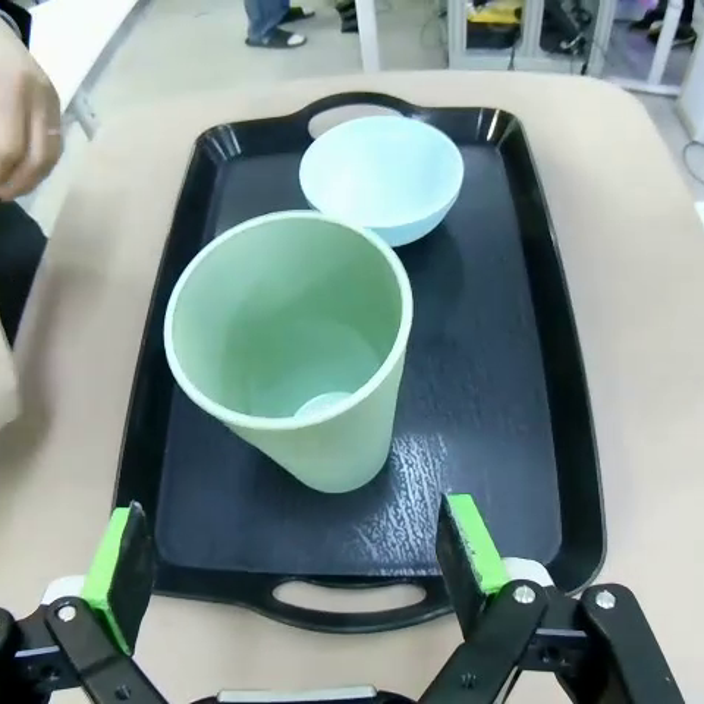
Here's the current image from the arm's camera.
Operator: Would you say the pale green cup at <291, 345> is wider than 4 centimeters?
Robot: yes
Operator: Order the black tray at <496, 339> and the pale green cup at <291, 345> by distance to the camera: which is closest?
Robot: pale green cup
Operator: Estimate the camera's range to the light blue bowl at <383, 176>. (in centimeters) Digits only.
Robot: 37.7
